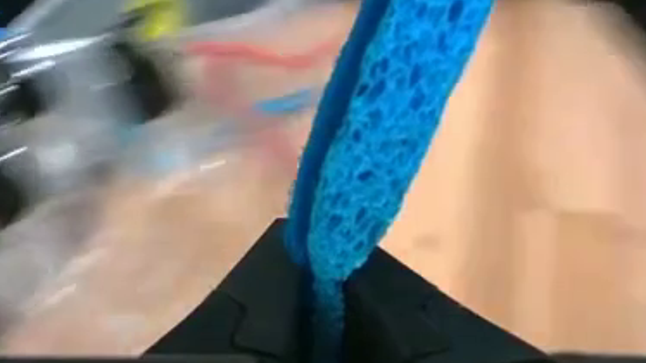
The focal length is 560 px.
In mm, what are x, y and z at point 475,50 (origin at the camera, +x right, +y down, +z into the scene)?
(129, -112, 491)

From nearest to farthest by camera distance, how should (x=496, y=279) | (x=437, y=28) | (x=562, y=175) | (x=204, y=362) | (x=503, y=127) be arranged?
(x=204, y=362) < (x=437, y=28) < (x=496, y=279) < (x=562, y=175) < (x=503, y=127)

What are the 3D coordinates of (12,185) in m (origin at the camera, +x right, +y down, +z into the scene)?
(-0.136, 0.002, 0.231)

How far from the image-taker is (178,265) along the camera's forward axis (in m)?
0.41

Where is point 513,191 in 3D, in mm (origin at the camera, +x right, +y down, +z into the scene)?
(121, 5, 375)

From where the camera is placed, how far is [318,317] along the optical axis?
86 millimetres

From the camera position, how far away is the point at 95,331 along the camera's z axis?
0.38m

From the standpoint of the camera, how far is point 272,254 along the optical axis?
8.8cm

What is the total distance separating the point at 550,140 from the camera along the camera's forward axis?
397mm

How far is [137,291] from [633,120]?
359 millimetres

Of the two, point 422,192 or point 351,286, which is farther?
point 422,192

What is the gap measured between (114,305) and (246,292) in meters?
0.36

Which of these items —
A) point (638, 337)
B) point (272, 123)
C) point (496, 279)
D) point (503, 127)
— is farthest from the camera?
point (272, 123)

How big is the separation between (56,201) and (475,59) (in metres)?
0.36

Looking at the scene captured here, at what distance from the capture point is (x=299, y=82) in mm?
477

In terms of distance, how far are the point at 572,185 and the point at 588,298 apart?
80 mm

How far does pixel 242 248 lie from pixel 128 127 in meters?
0.16

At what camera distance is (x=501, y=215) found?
364 mm

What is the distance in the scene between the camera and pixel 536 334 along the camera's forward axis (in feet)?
1.00

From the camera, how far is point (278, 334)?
6.4cm

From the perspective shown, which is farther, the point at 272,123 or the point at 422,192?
the point at 272,123

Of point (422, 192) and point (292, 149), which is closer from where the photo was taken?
point (422, 192)

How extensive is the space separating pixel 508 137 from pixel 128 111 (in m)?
0.27
